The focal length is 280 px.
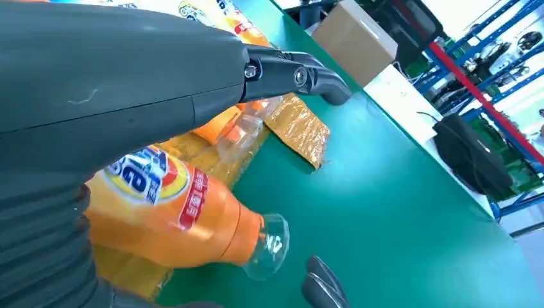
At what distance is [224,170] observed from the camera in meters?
0.297

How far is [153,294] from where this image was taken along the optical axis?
0.666ft

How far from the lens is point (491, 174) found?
2.600 feet

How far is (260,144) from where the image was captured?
1.204 ft

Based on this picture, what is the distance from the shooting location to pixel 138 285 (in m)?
0.200

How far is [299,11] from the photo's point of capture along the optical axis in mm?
755

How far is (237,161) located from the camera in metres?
0.315
